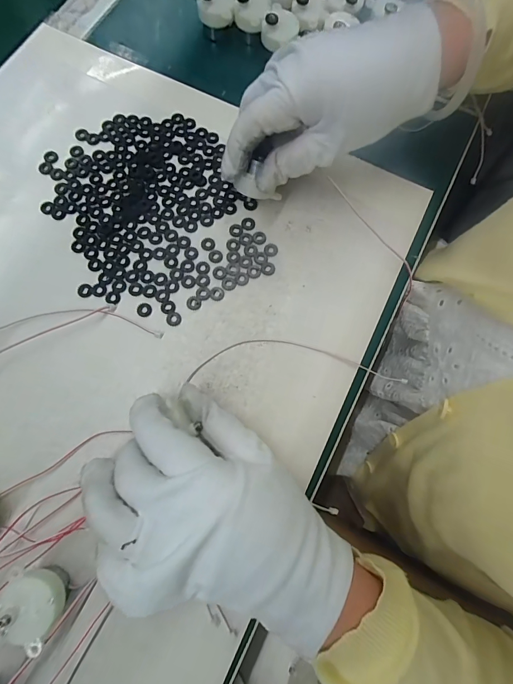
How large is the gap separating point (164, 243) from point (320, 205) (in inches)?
5.00

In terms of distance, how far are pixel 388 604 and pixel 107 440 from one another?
0.623 ft

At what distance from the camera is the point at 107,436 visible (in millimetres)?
235

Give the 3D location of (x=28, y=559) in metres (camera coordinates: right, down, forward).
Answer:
(-0.129, 0.122, 0.200)

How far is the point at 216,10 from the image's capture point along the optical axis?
0.984 feet

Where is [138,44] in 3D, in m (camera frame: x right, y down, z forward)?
(-0.107, -0.268, 0.320)

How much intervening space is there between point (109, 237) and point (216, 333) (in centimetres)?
11.2

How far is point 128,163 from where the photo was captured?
11.33 inches

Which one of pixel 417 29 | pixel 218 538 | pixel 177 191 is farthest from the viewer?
pixel 177 191

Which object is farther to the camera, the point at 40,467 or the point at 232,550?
the point at 40,467

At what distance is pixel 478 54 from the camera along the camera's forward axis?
21.3cm

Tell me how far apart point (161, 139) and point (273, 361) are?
0.208 meters

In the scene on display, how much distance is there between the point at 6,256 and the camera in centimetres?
26.6

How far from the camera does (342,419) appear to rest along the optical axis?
0.245 metres

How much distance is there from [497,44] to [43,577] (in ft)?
1.330

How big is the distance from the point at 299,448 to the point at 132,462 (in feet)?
0.341

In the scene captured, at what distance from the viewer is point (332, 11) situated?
0.302 metres

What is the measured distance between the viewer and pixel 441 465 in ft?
0.693

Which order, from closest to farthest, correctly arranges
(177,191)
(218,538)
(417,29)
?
(218,538)
(417,29)
(177,191)

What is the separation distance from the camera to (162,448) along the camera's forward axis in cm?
19.0

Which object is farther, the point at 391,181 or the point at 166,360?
the point at 391,181

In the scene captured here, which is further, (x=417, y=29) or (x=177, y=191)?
(x=177, y=191)

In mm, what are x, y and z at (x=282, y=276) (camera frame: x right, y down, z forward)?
(20, -50, 268)
